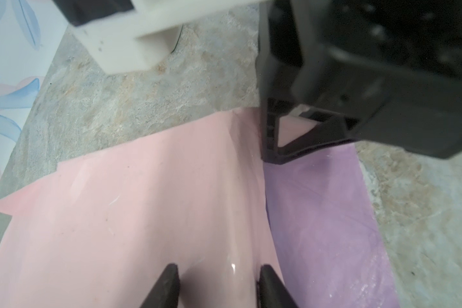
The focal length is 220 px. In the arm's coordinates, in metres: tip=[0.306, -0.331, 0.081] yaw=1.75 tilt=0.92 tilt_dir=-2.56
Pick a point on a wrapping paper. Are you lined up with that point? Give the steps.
Wrapping paper: pixel (158, 200)
Spot straight below the gripper: (222, 272)
Gap right in the image: about -0.030 m
Gap up in the image: about 0.030 m
Image right, in the arm's axes = (cos(yaw), sin(yaw)) = (cos(1.75), sin(1.75)) = (-0.178, 0.984)
Image up, in the arm's axes = (-sin(yaw), cos(yaw)) = (-0.984, -0.178)
Move = gap right * image right + gap up * image up = -0.030 * (-0.178, 0.984) + 0.030 * (-0.984, -0.178) = (-0.024, -0.035) m
Target = tip + move = (0.306, -0.331) + (-0.024, -0.035) = (0.282, -0.366) m
Distance to move = sqrt((-0.024)^2 + (-0.035)^2) = 0.042 m
Lined up (within 0.02 m)? 0.042 >= 0.02, so no
